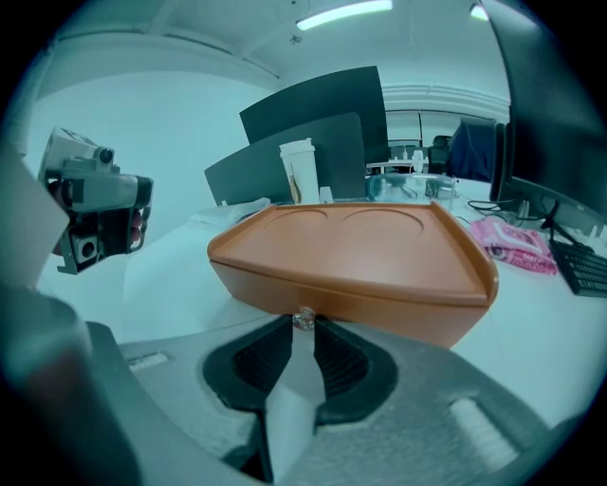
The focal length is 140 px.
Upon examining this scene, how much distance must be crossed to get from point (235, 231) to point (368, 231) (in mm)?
158

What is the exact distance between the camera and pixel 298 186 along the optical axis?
0.344 m

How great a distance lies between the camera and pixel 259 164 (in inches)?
19.51

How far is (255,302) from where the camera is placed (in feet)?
0.480

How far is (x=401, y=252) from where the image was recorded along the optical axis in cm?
9.5

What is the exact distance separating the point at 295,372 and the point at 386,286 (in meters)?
0.098

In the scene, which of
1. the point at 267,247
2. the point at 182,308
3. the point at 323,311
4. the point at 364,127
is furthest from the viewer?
the point at 364,127

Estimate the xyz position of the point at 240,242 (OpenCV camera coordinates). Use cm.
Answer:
(-7.6, 0.1, 15.6)

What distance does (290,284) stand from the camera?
10.0 cm

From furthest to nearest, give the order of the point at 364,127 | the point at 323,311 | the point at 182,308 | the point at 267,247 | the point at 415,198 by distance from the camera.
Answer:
the point at 364,127
the point at 415,198
the point at 182,308
the point at 267,247
the point at 323,311

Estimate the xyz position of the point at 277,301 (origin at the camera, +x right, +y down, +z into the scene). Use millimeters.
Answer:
(-28, 58, 131)

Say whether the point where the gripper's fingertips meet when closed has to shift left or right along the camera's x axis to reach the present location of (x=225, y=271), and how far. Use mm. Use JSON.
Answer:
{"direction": "left", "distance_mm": 80}

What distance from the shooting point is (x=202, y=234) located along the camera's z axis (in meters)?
0.441

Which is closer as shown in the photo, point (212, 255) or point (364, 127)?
point (212, 255)

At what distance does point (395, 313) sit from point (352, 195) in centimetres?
39.4

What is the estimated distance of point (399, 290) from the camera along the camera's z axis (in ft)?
0.226

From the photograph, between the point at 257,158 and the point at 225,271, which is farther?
the point at 257,158

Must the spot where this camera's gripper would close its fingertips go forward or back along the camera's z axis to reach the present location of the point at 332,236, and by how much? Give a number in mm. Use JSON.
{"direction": "forward", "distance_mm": 25}

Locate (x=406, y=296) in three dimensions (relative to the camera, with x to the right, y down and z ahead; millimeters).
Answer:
(55, 30, 67)

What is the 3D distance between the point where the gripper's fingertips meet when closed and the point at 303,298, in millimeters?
11

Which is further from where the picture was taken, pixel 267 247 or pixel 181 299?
pixel 181 299

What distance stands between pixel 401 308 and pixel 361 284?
0.028 metres

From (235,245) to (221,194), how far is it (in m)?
0.709

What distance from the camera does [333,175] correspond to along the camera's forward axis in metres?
0.404

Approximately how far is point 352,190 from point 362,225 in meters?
0.307

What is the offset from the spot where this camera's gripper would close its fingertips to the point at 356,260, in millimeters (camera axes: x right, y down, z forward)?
(42, -40, -8)

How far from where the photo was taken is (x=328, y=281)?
0.287ft
